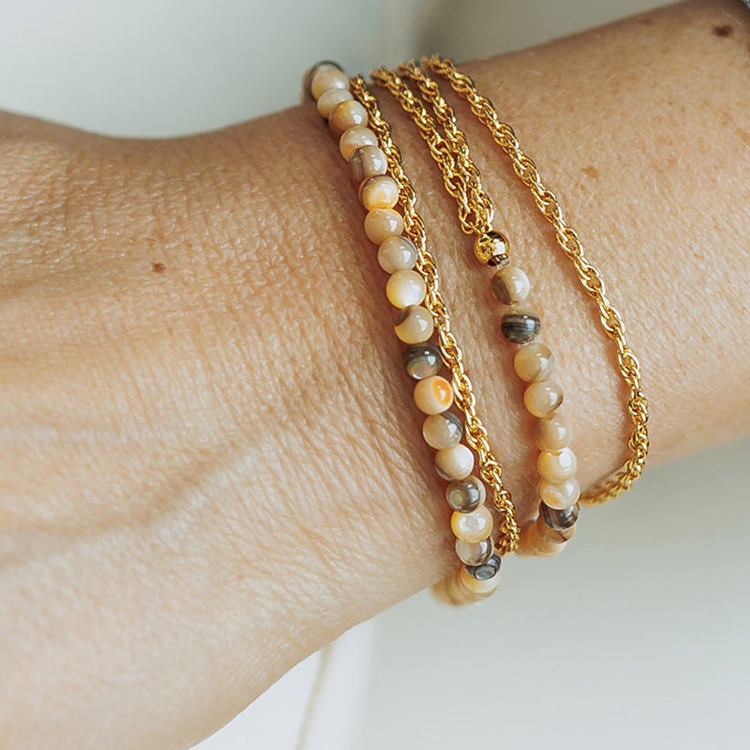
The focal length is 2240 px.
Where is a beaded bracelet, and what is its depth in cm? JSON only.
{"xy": [421, 334], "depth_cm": 23.3}
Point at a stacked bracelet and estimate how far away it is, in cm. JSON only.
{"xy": [435, 334], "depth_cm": 23.3}
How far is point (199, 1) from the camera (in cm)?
29.7
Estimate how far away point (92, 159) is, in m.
0.250
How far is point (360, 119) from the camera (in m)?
0.243
